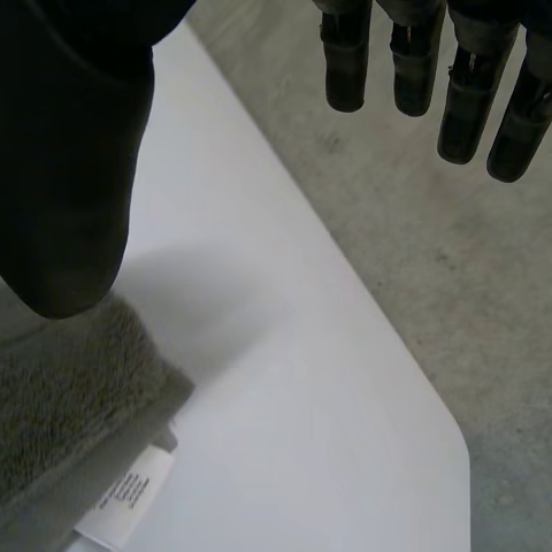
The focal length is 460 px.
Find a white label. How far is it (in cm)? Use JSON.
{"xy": [108, 523], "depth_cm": 19.3}
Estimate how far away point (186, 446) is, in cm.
24.2
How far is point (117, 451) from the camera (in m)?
0.212
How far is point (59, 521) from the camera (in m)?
0.179
